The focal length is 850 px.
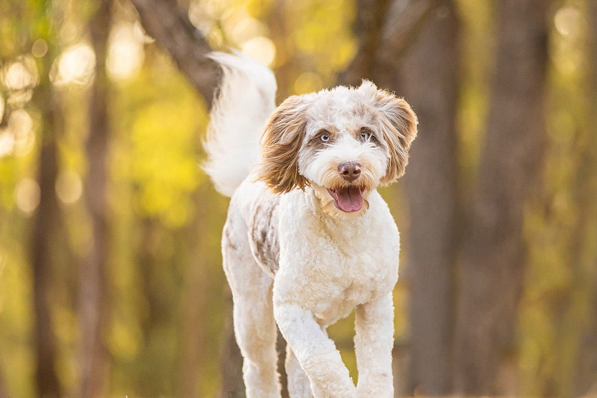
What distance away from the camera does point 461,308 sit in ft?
34.0

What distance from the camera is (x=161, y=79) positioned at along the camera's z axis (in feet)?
53.0

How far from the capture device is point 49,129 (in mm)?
11445

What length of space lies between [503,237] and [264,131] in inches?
261

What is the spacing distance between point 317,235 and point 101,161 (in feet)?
30.8

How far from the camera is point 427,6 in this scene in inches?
249

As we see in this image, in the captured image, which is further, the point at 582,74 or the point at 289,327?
the point at 582,74

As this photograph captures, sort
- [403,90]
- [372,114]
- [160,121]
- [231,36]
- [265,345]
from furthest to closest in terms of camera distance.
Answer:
[160,121], [231,36], [403,90], [265,345], [372,114]

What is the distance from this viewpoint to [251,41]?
14.4 meters

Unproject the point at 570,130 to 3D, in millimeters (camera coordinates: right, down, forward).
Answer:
(4886, -1239, 15137)

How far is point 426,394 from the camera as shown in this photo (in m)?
10.6

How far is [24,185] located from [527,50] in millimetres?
12150

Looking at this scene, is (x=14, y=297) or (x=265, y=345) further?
(x=14, y=297)

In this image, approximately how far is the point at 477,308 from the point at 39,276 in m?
7.77

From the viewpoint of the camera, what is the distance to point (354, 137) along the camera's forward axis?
13.1ft

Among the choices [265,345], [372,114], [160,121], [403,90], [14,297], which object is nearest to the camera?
[372,114]

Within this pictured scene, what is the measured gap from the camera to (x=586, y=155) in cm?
1473

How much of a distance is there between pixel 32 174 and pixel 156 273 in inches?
206

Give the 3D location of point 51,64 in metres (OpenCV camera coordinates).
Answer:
(-2.52, -1.38, 8.78)

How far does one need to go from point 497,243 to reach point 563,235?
6.35 meters

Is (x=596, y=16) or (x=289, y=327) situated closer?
(x=289, y=327)

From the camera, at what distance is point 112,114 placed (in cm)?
1465

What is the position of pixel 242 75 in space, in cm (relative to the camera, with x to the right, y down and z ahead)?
(-35, -78, 535)
